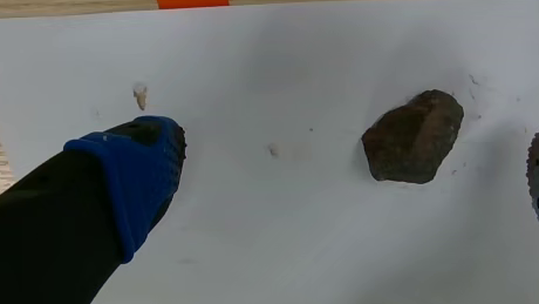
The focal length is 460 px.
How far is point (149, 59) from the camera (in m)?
0.14
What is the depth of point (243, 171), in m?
0.15
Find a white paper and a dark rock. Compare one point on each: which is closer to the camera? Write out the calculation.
White paper: at (295, 281), depth ≈ 17.0 cm
Dark rock: at (408, 143), depth ≈ 12.8 cm
Comparison: 12.8 < 17.0
Closer to the camera: dark rock
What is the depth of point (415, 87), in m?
0.14
